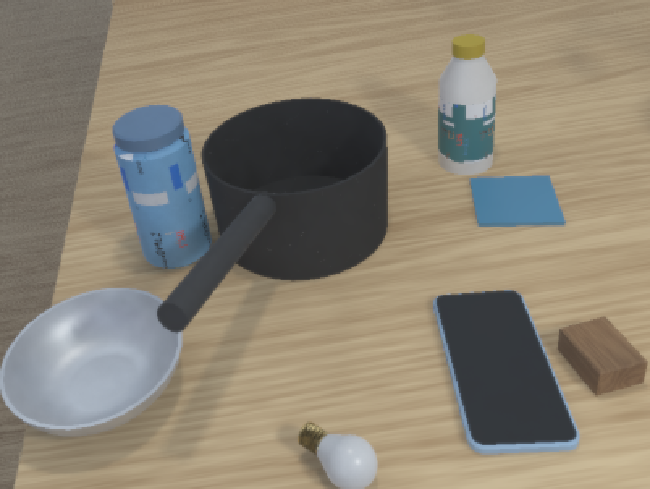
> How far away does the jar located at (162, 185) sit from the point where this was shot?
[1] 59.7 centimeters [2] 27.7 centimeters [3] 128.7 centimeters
1
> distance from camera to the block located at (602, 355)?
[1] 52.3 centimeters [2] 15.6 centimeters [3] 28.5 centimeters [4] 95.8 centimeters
1
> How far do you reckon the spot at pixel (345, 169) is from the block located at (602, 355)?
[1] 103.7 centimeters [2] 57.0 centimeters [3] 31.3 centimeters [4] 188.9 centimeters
3
